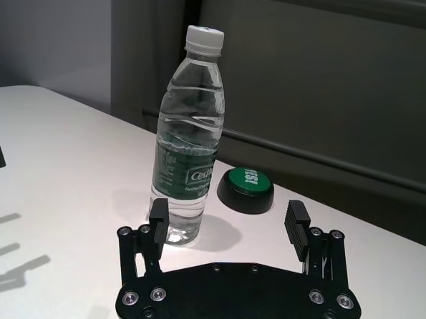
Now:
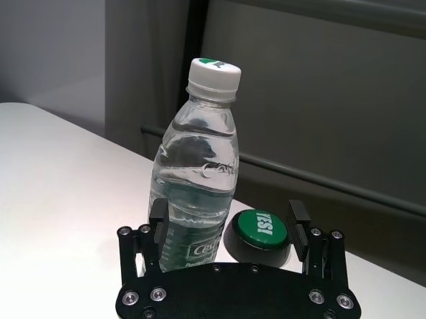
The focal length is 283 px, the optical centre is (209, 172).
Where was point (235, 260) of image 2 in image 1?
[227, 207]
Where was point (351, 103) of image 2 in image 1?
[335, 84]
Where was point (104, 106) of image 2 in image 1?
[110, 86]
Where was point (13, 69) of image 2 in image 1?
[25, 55]
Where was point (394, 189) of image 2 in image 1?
[376, 165]
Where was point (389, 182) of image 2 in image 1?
[371, 158]
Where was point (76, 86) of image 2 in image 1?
[83, 69]
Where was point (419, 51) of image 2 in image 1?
[394, 35]
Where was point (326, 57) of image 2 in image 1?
[312, 42]
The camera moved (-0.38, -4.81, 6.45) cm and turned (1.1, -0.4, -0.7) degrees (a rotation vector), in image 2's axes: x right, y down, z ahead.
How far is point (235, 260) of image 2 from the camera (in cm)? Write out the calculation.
Same point in image 1: (227, 207)
Lens distortion: small
Corrected for the turn = (227, 207) rotated by (-1.1, 0.4, 0.7) degrees = (229, 213)
Shift in y = 213 - 260 = -47 px
Pixels from centre = 213 - 172 = 41 px
Depth = (focal length · move down - pixels from centre · move ahead) / shift = (283 · (-4.81) - 41 · 6.45) / (-47) = (-1361.23 - 264.45) / (-47) = -1625.68 / (-47) = 34.6 cm
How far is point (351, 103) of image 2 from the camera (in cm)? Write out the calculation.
Same point in image 1: (335, 84)
Lens distortion: small
Corrected for the turn = (335, 84) rotated by (-1.1, 0.4, 0.7) degrees = (338, 91)
Shift in x = 338 - 351 = -13 px
Pixels from centre = 338 - 209 = 129 px
Depth = (focal length · move right - pixels from centre · move ahead) / shift = (283 · (-0.38) - 129 · 6.45) / (-13) = (-107.54 - 832.05) / (-13) = -939.59 / (-13) = 72.3 cm
